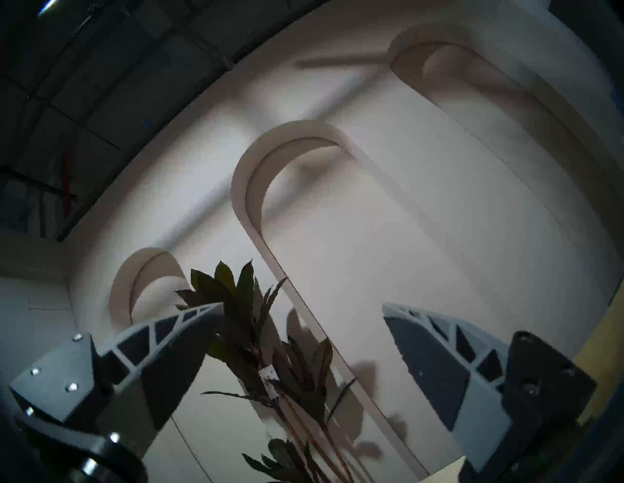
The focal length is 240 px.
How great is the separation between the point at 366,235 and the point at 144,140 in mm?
1987

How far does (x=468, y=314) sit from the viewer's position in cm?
112.2

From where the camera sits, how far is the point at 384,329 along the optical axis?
1.24 meters

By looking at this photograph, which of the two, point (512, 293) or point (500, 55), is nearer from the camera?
point (512, 293)

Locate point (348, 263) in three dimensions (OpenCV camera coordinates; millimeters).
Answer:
(246, 137, 1361)

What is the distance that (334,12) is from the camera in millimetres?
1607

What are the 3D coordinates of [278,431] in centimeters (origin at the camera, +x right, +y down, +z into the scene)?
(-13.7, 95.4, 106.6)

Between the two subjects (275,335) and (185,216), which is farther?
(185,216)

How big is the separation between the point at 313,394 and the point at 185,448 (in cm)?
128.2

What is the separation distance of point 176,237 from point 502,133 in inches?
86.17

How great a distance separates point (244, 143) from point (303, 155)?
1.309 feet

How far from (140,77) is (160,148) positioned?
570 millimetres

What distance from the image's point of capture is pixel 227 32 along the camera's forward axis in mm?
1578

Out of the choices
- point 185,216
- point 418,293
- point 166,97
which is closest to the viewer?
point 418,293

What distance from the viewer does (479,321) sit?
1.10 metres

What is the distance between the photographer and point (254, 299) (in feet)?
4.12

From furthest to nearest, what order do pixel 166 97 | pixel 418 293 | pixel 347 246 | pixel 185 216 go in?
pixel 166 97
pixel 185 216
pixel 347 246
pixel 418 293

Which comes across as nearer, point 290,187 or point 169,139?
point 290,187

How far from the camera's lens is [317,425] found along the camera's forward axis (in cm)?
101.9

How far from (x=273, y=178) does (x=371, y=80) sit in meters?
0.89

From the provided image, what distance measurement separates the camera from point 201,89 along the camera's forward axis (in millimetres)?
1827

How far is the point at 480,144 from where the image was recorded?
1.10 metres

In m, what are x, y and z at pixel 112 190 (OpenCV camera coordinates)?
(-1.684, -0.425, 1.847)
